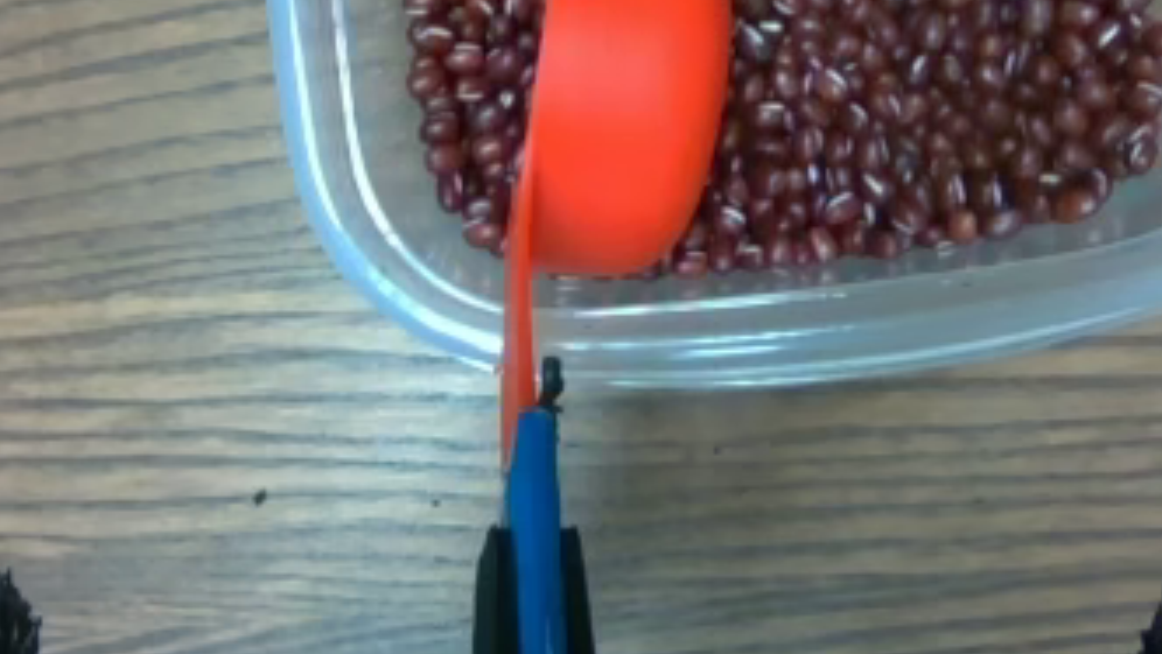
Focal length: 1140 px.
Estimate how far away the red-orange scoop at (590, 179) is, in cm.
17.3
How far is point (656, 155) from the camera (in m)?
0.165
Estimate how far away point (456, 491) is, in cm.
24.1
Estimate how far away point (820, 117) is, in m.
0.210
